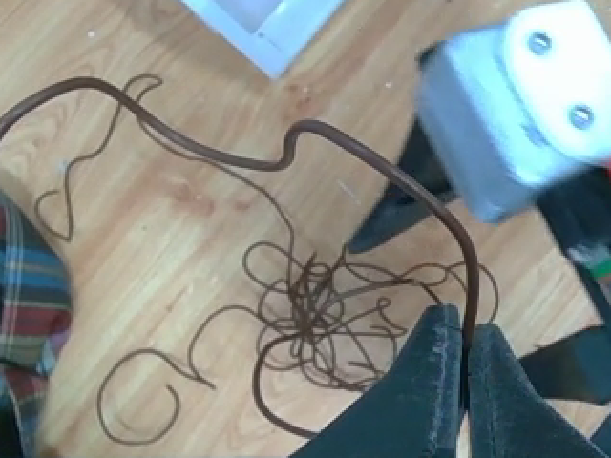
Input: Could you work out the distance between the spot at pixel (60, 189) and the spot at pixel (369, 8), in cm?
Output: About 21.9 cm, straight-line.
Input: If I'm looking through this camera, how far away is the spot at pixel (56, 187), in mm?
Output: Roughly 538 mm.
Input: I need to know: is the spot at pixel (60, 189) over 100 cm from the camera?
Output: No.
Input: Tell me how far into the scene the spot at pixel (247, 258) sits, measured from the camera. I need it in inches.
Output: It's 20.5 in away.
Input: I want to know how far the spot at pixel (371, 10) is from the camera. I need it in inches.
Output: Close to 20.2 in.
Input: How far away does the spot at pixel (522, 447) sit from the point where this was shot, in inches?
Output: Somewhere near 3.3 in.
